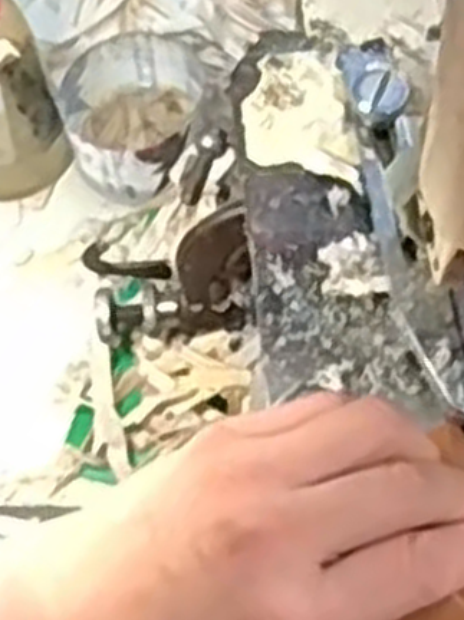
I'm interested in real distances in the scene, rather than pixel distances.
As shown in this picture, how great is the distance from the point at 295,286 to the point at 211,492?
105 mm

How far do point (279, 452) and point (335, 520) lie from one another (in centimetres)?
2.3

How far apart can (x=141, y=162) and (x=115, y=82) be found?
59 mm

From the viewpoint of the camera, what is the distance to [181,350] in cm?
51.2

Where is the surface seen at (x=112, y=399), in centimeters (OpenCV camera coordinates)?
(-5.1, 3.8, 51.2)

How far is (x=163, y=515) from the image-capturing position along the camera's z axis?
1.025 feet

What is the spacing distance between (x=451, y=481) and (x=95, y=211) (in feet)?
0.925

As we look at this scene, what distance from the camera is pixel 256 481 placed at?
0.304m

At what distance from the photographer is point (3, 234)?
1.836 ft

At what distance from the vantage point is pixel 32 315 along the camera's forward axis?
1.760 ft

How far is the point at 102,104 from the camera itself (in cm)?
57.1

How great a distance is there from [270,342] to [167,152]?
0.165 m

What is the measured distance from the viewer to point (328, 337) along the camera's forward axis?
15.00 inches

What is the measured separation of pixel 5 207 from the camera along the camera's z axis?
566 mm

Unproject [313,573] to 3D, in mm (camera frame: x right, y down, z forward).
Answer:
(21, 66, 295)

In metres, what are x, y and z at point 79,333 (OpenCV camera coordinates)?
(-0.068, 0.010, 0.528)

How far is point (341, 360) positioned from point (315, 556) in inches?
3.49

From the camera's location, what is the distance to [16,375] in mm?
525
